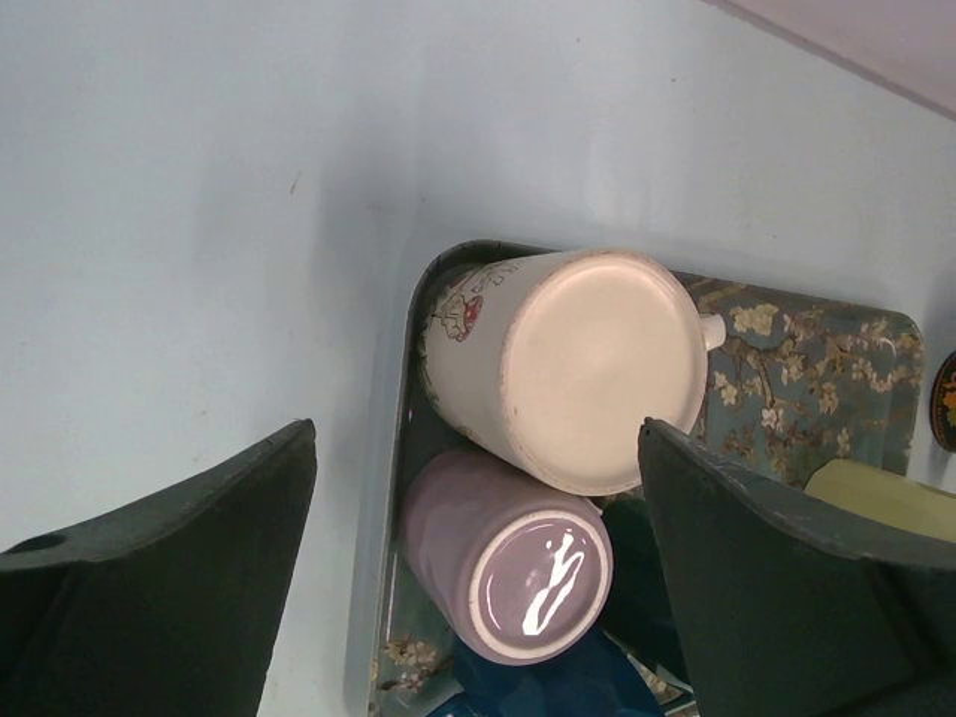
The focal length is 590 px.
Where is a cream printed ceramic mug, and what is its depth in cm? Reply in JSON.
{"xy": [553, 351], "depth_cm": 22.8}
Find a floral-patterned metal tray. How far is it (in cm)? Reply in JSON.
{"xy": [814, 380], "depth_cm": 44.9}
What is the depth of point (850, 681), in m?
0.067
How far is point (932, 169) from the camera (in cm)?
48.6
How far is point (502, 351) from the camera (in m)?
0.221
